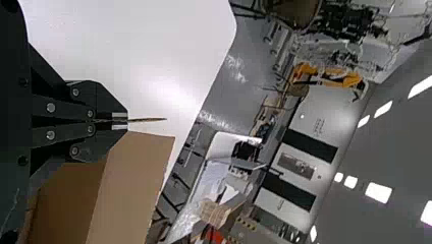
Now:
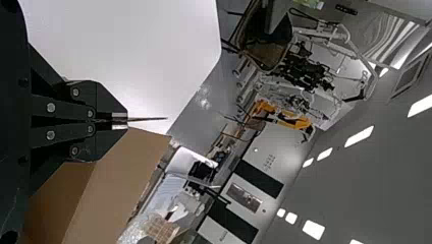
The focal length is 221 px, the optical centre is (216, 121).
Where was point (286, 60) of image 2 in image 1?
[323, 12]
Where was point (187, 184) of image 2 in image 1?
[232, 166]
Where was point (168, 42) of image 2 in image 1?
[168, 29]
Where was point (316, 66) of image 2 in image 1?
[361, 11]
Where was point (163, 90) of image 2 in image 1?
[177, 84]
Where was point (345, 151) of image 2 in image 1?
[409, 104]
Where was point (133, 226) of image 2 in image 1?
[185, 213]
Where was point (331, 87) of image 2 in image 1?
[384, 32]
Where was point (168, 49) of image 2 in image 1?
[170, 37]
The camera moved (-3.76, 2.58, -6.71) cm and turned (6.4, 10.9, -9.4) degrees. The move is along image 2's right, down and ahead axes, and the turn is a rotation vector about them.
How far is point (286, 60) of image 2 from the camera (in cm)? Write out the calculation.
Match in image 1: (323, 12)
Lens distortion: small
Corrected for the turn = (323, 12) rotated by (-6.4, -10.9, 9.4) degrees = (284, 61)
Shift in x = 284 - 286 = -2 px, too small to triangulate
Depth by eye ≈ 293.3 cm
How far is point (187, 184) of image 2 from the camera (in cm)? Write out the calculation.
Match in image 1: (232, 166)
Lens distortion: small
Corrected for the turn = (232, 166) rotated by (-6.4, -10.9, 9.4) degrees = (180, 191)
Shift in x = 180 - 187 = -7 px, too small to triangulate
Depth by eye ≈ 160.3 cm
